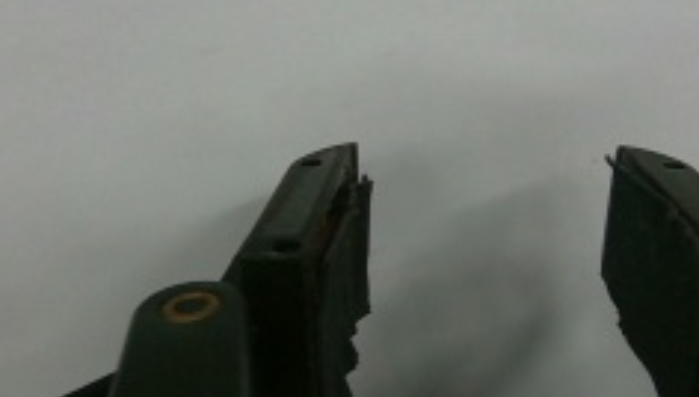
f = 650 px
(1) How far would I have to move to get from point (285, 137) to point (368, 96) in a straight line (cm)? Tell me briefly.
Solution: approx 2 cm
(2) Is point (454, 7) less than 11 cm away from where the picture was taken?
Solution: no
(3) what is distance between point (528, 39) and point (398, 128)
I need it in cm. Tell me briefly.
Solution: 4 cm or so.
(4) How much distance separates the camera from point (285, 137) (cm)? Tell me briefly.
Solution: Somewhere near 14 cm.
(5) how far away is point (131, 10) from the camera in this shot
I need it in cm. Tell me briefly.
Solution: It's about 16 cm away.
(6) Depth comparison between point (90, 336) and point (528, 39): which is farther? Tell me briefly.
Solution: Looks like point (528, 39).
